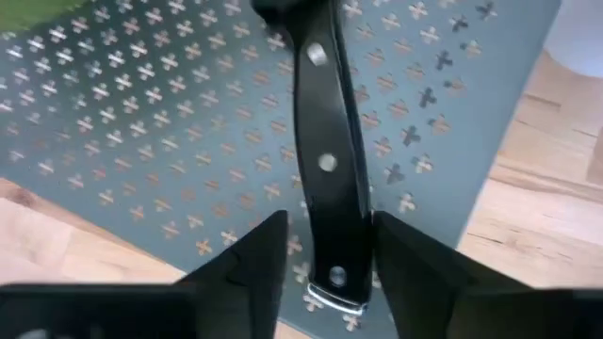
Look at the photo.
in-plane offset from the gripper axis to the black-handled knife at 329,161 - left: 0 cm, up: 2 cm
